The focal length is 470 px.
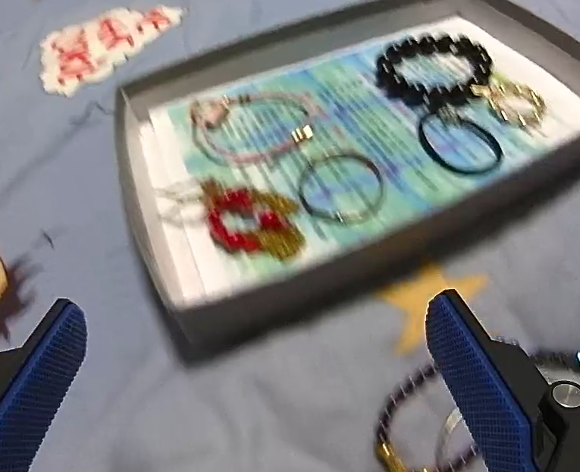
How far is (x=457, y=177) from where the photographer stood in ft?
0.794

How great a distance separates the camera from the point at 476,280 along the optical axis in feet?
0.675

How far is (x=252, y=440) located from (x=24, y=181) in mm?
224

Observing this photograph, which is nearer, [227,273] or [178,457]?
[178,457]

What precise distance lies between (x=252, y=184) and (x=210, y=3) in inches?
10.49

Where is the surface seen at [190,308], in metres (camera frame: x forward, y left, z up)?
(0.173, 0.037, -0.028)

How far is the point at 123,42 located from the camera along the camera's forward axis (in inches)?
15.05

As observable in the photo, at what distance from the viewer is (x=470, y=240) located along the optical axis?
216 mm

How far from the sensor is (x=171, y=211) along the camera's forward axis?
0.249 metres

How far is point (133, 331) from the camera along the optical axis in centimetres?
20.3

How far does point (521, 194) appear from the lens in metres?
0.217

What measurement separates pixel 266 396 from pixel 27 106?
11.97 inches

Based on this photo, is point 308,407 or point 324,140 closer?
point 308,407

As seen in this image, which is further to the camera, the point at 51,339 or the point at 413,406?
the point at 413,406

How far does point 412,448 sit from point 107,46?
15.62 inches

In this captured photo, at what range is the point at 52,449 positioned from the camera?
160mm

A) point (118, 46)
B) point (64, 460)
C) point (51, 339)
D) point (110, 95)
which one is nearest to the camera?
point (51, 339)

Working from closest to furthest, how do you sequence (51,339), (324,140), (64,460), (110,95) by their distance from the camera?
(51,339)
(64,460)
(324,140)
(110,95)

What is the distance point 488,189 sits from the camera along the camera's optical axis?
194 mm

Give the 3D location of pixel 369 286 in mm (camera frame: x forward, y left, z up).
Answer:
(207, -36, -23)

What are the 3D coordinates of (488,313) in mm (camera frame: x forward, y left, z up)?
(198, -90, -37)

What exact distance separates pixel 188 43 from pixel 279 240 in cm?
23.3

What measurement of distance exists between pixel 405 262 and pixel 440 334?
0.107 meters
